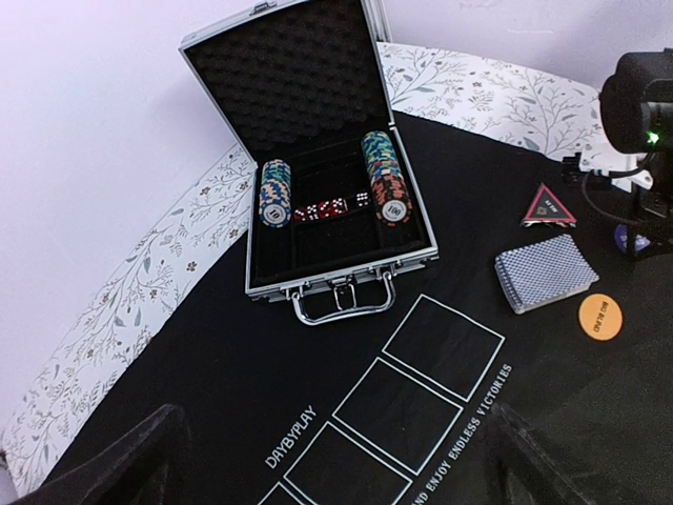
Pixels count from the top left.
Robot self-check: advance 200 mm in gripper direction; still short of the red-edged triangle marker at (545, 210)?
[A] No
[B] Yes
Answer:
B
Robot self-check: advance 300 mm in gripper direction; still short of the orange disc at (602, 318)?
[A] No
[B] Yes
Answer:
A
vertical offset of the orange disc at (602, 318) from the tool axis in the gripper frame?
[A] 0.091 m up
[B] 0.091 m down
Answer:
B
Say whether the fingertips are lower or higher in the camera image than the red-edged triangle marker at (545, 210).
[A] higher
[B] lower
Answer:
B
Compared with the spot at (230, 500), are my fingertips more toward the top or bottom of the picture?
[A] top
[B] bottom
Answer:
A
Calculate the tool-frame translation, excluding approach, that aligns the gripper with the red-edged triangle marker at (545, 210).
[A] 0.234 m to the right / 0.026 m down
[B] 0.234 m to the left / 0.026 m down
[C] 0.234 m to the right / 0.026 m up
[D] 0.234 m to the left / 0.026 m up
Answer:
A
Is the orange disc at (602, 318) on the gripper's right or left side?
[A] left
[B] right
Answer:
B
